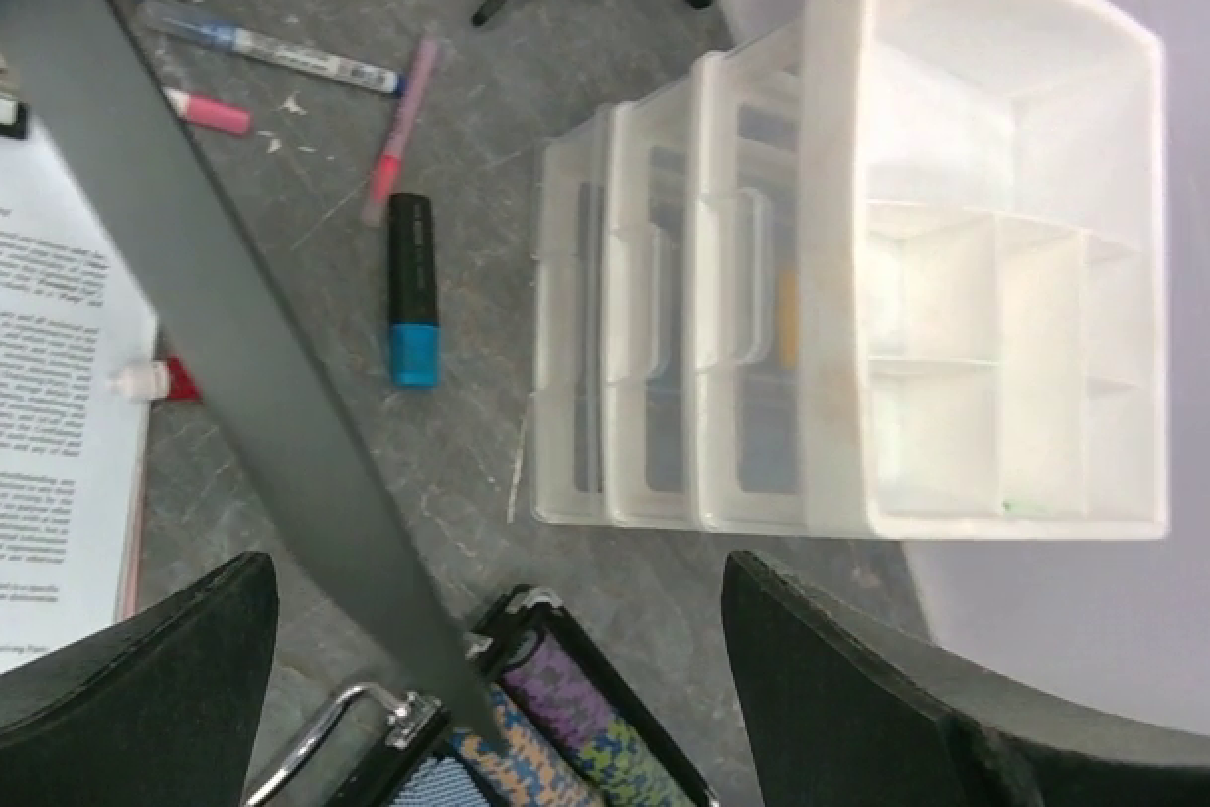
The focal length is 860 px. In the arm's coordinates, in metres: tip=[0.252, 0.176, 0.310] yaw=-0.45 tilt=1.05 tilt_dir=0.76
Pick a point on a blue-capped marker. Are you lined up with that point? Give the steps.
Blue-capped marker: pixel (416, 330)
Going straight down, the gripper lands at: (164, 534)
Offset right in the image ≈ 0.121 m
Offset up in the image ≈ 0.108 m
Image right, in the arm's axes = (cos(yaw), sin(yaw)) = (cos(-0.45), sin(-0.45)) = (0.900, -0.435)
Image up, in the arm's axes = (-sin(yaw), cos(yaw)) = (0.435, 0.900)
Move = offset right × image right + offset up × image up = 0.121 × (0.900, -0.435) + 0.108 × (0.435, 0.900) = (0.156, 0.045) m
Target = tip + move = (0.252, 0.176) + (0.156, 0.045) = (0.408, 0.221) m
Length of the move = √(0.156² + 0.045²) = 0.162 m
Lined up (within 0.02 m)? 0.162 ≥ 0.02, so no
